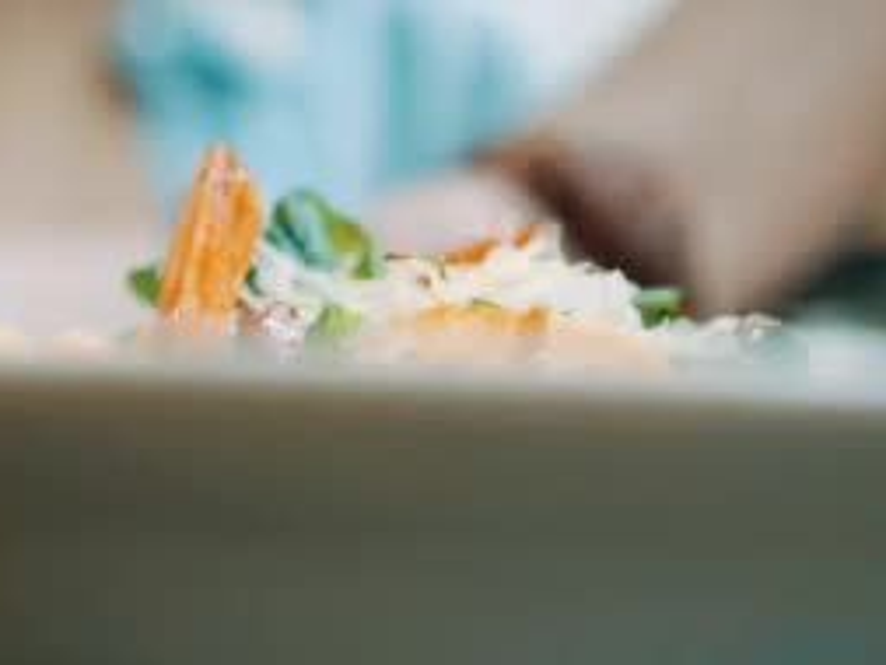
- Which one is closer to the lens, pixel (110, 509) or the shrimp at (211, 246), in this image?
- Pixel (110, 509).
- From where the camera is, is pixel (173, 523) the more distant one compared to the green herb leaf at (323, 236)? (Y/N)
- N.
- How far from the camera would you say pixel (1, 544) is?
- About 42.9 cm.
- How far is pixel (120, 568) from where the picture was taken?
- About 42.0 cm.
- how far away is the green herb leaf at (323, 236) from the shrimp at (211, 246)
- About 4.5 cm.
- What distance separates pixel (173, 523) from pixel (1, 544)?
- About 2.9 cm.
